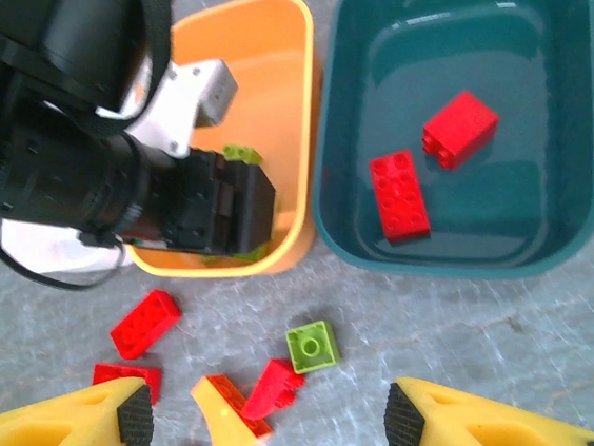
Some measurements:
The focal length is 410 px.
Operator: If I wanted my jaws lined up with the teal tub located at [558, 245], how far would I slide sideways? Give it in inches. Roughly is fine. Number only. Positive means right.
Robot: 7
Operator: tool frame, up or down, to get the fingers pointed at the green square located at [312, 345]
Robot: down
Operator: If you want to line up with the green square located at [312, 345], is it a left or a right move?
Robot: right
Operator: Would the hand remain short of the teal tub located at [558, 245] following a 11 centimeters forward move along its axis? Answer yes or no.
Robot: yes
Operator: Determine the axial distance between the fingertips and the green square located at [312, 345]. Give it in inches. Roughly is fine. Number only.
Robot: 7
